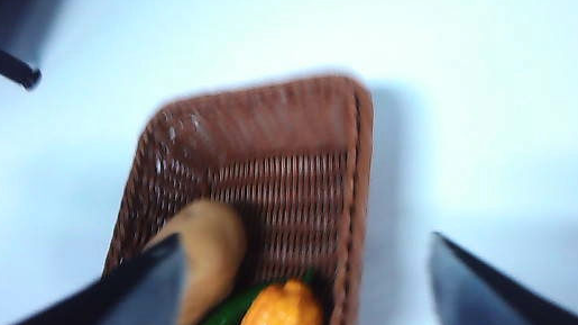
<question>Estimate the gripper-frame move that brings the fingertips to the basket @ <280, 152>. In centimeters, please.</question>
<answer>left by 2.2 cm, down by 7.4 cm, forward by 26.2 cm</answer>
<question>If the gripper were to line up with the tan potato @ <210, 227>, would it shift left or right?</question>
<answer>left</answer>
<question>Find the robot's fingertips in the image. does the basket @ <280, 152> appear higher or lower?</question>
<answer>higher</answer>
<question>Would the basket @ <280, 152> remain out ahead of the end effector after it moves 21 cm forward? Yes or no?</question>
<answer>yes</answer>
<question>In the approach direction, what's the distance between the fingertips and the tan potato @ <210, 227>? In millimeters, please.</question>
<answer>185 mm</answer>
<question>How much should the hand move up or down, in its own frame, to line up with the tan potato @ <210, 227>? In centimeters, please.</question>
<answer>down by 9.5 cm</answer>
